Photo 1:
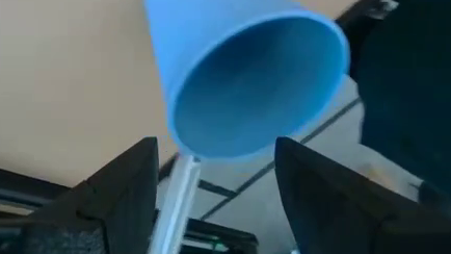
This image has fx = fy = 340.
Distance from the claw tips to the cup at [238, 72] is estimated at 10.3 centimetres.
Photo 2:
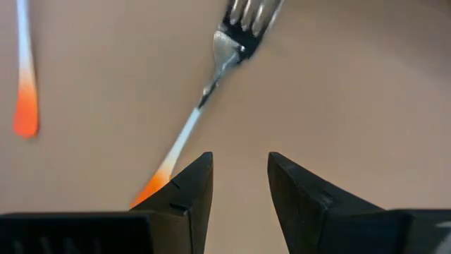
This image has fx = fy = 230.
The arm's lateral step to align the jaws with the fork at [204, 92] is 2.3 centimetres to the left.
